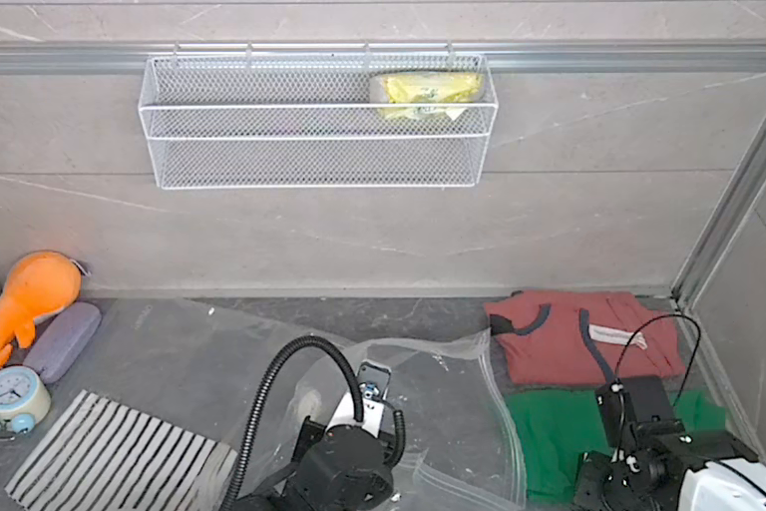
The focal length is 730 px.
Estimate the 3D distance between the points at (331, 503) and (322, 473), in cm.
3.8
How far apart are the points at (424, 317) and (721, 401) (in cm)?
48.5
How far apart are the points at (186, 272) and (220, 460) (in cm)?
38.4
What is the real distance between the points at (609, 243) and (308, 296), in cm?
50.5
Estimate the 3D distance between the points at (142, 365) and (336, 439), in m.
0.579
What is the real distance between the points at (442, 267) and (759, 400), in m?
0.525
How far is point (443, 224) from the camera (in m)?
1.152
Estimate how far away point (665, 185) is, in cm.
111.4
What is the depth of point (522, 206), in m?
1.138
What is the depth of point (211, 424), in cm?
106.7
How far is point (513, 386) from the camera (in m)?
1.105
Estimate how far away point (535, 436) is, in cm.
102.3
